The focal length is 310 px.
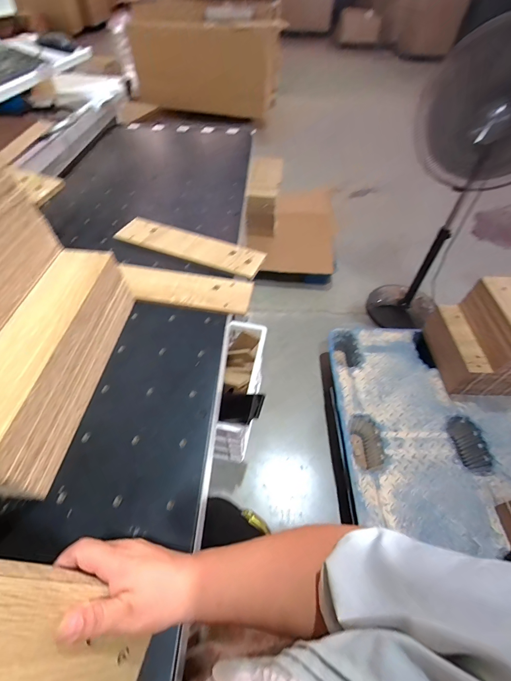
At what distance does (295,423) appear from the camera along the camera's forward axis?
4.968 ft

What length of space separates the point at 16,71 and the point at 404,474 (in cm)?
170.7

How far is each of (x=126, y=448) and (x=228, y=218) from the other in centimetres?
63.7

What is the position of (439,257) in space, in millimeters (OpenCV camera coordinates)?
(900, -407, 1496)

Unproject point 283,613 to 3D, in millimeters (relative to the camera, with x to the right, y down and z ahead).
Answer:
(25, 251, 281)

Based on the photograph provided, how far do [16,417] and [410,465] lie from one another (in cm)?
125.5

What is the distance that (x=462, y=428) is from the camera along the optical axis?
1267 mm

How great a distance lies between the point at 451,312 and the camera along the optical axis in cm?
131.4

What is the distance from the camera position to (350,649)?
18.9 centimetres

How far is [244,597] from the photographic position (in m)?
0.28

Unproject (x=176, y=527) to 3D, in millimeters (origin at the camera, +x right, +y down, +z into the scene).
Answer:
(-103, 242, 396)

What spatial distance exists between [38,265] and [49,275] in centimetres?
2.2

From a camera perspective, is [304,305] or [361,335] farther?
[304,305]

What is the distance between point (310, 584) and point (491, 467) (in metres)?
1.27

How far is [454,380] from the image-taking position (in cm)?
130.8

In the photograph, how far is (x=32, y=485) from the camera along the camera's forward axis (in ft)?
1.27

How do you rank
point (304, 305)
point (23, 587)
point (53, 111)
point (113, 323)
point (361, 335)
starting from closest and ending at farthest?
1. point (23, 587)
2. point (113, 323)
3. point (53, 111)
4. point (361, 335)
5. point (304, 305)

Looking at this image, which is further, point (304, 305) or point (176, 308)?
point (304, 305)

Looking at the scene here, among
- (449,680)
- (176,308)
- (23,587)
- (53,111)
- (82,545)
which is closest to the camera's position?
(449,680)

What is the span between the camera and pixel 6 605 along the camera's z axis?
19.5cm

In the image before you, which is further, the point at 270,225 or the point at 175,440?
the point at 270,225

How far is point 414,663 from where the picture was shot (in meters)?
0.17

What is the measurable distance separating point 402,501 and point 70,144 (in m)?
1.63
